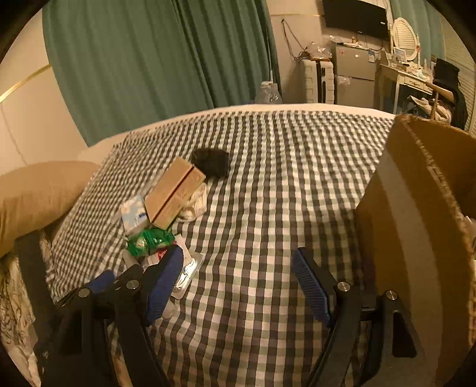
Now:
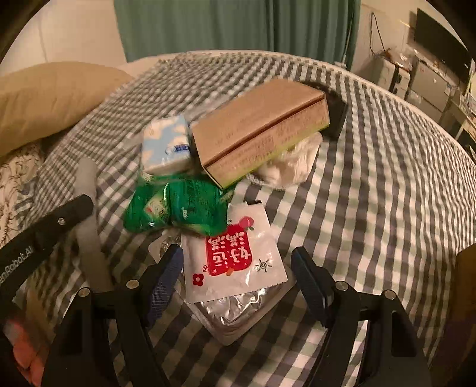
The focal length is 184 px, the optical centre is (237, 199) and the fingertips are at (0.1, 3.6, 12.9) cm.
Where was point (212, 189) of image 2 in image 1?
[161, 230]
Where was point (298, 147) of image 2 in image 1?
[193, 196]
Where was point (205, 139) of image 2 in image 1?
[150, 207]
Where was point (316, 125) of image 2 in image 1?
[197, 182]
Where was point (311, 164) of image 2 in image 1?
[205, 201]
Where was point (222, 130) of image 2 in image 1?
[157, 200]
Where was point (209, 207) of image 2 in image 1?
[164, 237]
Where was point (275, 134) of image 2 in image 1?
[177, 196]
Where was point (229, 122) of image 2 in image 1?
[158, 196]
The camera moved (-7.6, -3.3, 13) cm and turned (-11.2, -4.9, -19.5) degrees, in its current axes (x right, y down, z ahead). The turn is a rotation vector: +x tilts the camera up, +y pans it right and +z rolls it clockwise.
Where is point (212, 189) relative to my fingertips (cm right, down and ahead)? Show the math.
Match in image 1: (161, 230)
Lens distortion: too large to triangulate
Depth ≈ 12.7 cm
Right of the camera = (x − centre x) × depth ÷ focal length = (212 − 237) × 12.7 ÷ 184 = -1.7 cm
Down from the camera = (y − centre y) × depth ÷ focal length = (189 − 199) × 12.7 ÷ 184 = -0.7 cm
Offset = (right, down, depth) − fingertips = (-1.7, -0.7, 12.7) − (0.1, 3.6, 12.9) = (-1.8, -4.3, -0.2) cm
Between the fingers? no
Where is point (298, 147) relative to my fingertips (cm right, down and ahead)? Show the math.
Match in image 1: (193, 196)
Lens distortion: too large to triangulate
Depth ≈ 13.1 cm
Right of the camera ≈ 4.7 cm
Down from the camera ≈ -4.0 cm
Offset = (right, down, depth) − fingertips = (4.7, -4.0, 13.1) − (0.1, 3.6, 12.9) = (4.6, -7.6, 0.2) cm
Between the fingers? no
